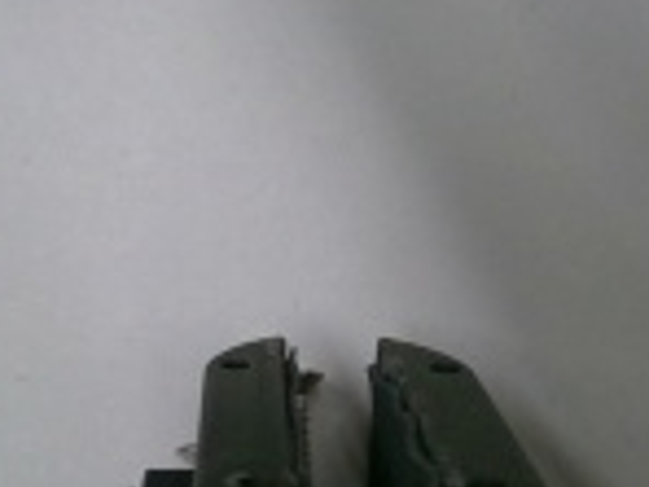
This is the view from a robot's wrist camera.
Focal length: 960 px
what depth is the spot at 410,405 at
8.4 cm
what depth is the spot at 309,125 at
12.8 cm
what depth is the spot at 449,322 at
11.7 cm
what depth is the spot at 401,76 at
12.9 cm
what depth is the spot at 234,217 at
12.4 cm
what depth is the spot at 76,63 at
13.3 cm
